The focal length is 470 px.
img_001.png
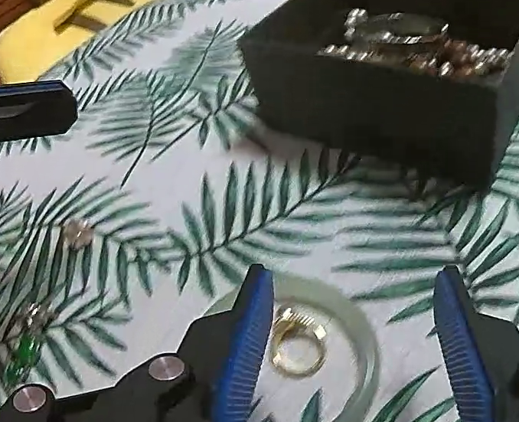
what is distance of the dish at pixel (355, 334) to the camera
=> Approx. 16.5cm.
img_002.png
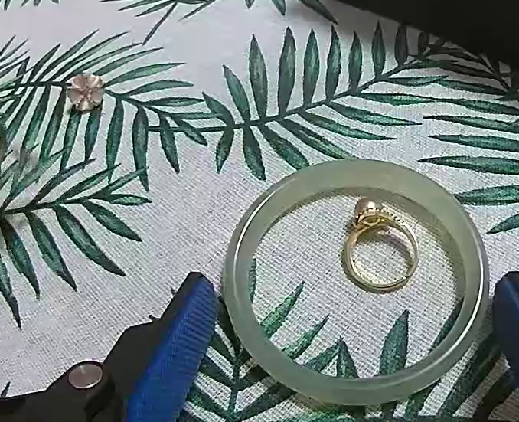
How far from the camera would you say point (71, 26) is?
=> Approx. 22.5cm.
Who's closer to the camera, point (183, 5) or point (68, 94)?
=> Point (68, 94).
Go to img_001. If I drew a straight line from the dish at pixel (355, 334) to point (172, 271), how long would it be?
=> Approx. 8.7cm.
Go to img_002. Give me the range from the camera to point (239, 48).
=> Approx. 18.9cm.
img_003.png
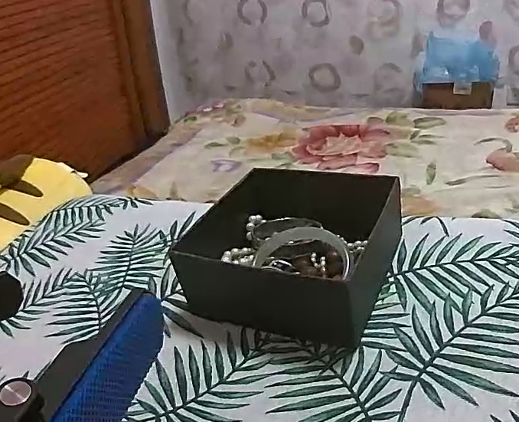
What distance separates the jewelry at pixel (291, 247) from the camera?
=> Approx. 34.4cm.
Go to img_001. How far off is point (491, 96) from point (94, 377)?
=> Approx. 19.2cm.
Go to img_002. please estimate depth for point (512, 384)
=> Approx. 10.2cm.
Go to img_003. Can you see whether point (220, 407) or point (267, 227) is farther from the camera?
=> Point (267, 227).
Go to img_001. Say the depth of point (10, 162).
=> Approx. 31.7cm.
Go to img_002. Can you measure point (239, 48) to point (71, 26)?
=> Approx. 10.5cm.
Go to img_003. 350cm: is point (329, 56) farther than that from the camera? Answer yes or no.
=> No.
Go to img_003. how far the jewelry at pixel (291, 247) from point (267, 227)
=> Approx. 5.1cm.
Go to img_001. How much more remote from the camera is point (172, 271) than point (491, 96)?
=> Approx. 5.9cm.
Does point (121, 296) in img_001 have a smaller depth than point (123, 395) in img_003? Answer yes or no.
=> No.
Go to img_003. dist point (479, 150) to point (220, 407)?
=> Approx. 106.1cm.
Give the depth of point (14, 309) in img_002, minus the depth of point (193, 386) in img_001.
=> 6.1cm.
